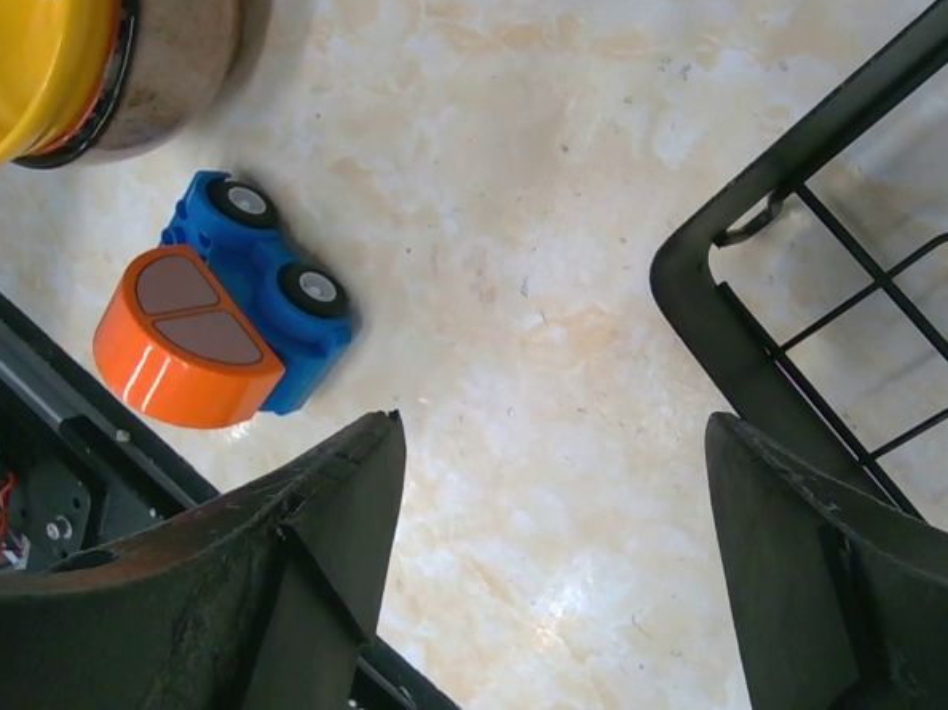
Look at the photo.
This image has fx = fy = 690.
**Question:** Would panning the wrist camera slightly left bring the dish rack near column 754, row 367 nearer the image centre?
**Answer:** No.

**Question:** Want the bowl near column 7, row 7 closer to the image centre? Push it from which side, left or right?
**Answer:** Left.

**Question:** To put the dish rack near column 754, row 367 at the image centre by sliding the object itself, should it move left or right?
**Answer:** Left.

